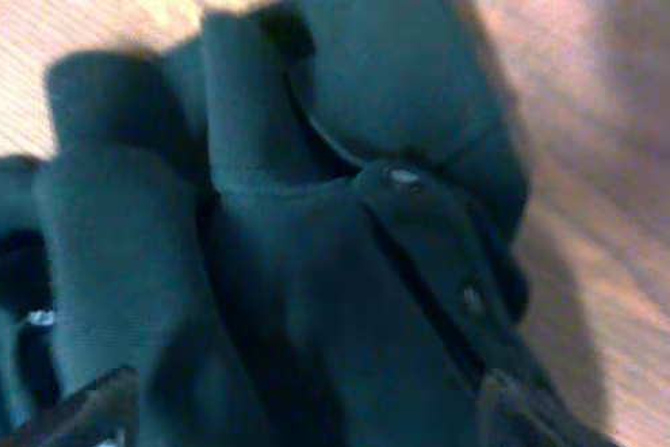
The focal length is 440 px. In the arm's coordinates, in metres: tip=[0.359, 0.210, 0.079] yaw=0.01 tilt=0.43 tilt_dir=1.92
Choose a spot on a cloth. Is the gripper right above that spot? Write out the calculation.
Cloth: at (313, 434)
Spot straight below the gripper: (318, 375)
Offset right in the image ≈ 0.000 m
Offset up in the image ≈ -0.014 m
Image right, in the arm's axes = (cos(yaw), sin(yaw)) = (cos(0.01), sin(0.01)) = (1.000, 0.010)
Image up, in the arm's axes = (-sin(yaw), cos(yaw)) = (-0.010, 1.000)
Move = offset right × image right + offset up × image up = 0.000 × (1.000, 0.010) + (-0.014) × (-0.010, 1.000) = (0.000, -0.014) m
New position = tip + move = (0.359, 0.210) + (0.000, -0.014) = (0.359, 0.196) m
Length of the move = √(0.000² + (-0.014)²) = 0.014 m
Lined up (within 0.02 m)? 0.014 < 0.02, so yes
